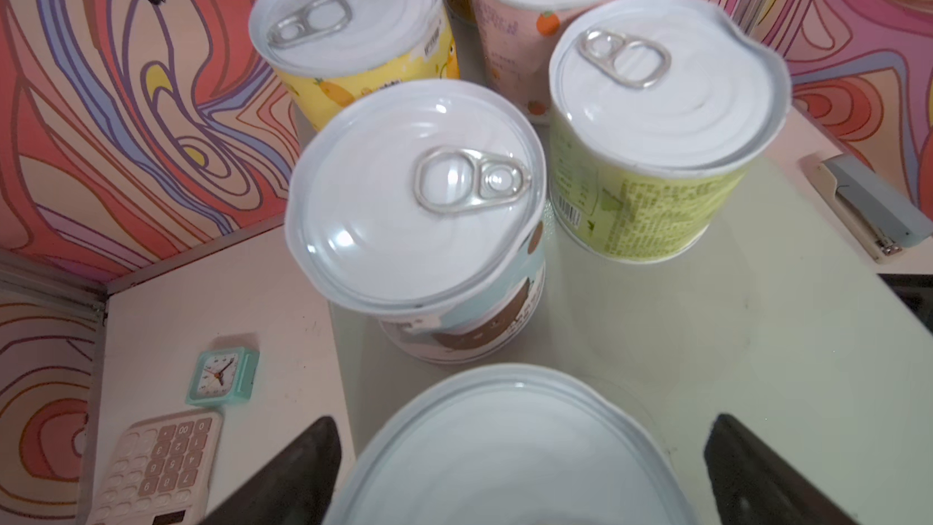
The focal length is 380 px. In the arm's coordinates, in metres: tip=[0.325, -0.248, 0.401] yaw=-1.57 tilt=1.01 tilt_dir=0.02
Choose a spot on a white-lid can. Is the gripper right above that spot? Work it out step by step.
White-lid can: at (419, 181)
Where the gripper would land: (518, 444)
Error right in the image ≈ -0.027 m
Error up in the image ≈ 0.062 m
Image right, in the arm's axes = (cos(yaw), sin(yaw)) = (cos(-1.57), sin(-1.57)) = (0.001, -1.000)
Image up, in the arm's axes = (-sin(yaw), cos(yaw)) = (1.000, 0.001)
Move = error right × image right + error up × image up = -0.027 × (0.001, -1.000) + 0.062 × (1.000, 0.001) = (0.062, 0.027) m
Goal = tip + move = (0.325, -0.248) + (0.062, 0.027) = (0.387, -0.221) m
Distance to move = √(0.062² + 0.027²) = 0.068 m
Lined up (within 0.02 m)? 0.068 ≥ 0.02, so no
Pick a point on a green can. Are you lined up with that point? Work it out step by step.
Green can: at (669, 92)
Where the gripper would land: (518, 444)
Error right in the image ≈ 0.051 m
Error up in the image ≈ 0.093 m
Image right, in the arm's axes = (cos(yaw), sin(yaw)) = (cos(-1.57), sin(-1.57)) = (0.001, -1.000)
Image up, in the arm's axes = (-sin(yaw), cos(yaw)) = (1.000, 0.001)
Move = error right × image right + error up × image up = 0.051 × (0.001, -1.000) + 0.093 × (1.000, 0.001) = (0.093, -0.051) m
Goal = tip + move = (0.325, -0.248) + (0.093, -0.051) = (0.418, -0.299) m
Distance to move = √(0.093² + (-0.051)²) = 0.106 m
Lined up (within 0.02 m)? 0.106 ≥ 0.02, so no
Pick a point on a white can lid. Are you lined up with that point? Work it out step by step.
White can lid: at (348, 11)
Where the gripper would land: (518, 444)
Error right in the image ≈ -0.065 m
Error up in the image ≈ 0.140 m
Image right, in the arm's axes = (cos(yaw), sin(yaw)) = (cos(-1.57), sin(-1.57)) = (0.001, -1.000)
Image up, in the arm's axes = (-sin(yaw), cos(yaw)) = (1.000, 0.001)
Move = error right × image right + error up × image up = -0.065 × (0.001, -1.000) + 0.140 × (1.000, 0.001) = (0.140, 0.065) m
Goal = tip + move = (0.325, -0.248) + (0.140, 0.065) = (0.465, -0.183) m
Distance to move = √(0.140² + 0.065²) = 0.154 m
Lined up (within 0.02 m)? 0.154 ≥ 0.02, so no
